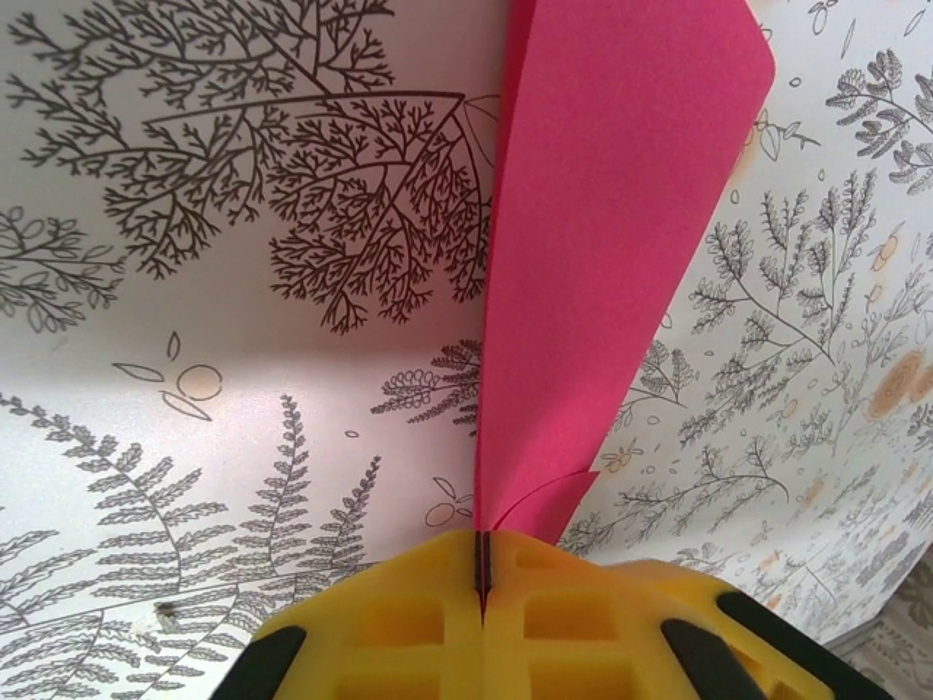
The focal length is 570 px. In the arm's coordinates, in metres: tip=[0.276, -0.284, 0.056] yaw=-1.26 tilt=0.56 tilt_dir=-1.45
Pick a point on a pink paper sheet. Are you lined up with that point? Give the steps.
Pink paper sheet: pixel (627, 124)
Where the gripper would land: (379, 424)
Error right in the picture ≈ 0.058 m
Error up in the picture ≈ 0.057 m
Picture right, in the arm's axes = (cos(yaw), sin(yaw)) = (cos(-1.26), sin(-1.26)) = (0.306, -0.952)
Picture up, in the arm's axes = (-sin(yaw), cos(yaw)) = (0.952, 0.306)
Move = error right * picture right + error up * picture up = 0.058 * (0.306, -0.952) + 0.057 * (0.952, 0.306) = (0.072, -0.038) m
Target = tip + move = (0.276, -0.284) + (0.072, -0.038) = (0.348, -0.322) m
Distance to move = sqrt(0.072^2 + (-0.038)^2) = 0.081 m
Lined up (within 0.02 m)? 0.081 >= 0.02, so no
